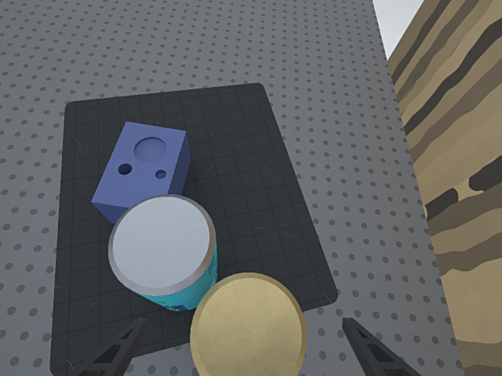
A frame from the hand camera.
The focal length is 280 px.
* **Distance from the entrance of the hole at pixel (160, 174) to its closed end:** 0.6 cm
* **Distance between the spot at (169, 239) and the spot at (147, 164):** 12.5 cm
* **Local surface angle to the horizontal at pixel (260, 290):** 0°
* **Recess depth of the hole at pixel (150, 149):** 0.4 cm
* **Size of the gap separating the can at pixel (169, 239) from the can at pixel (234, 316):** 0.9 cm
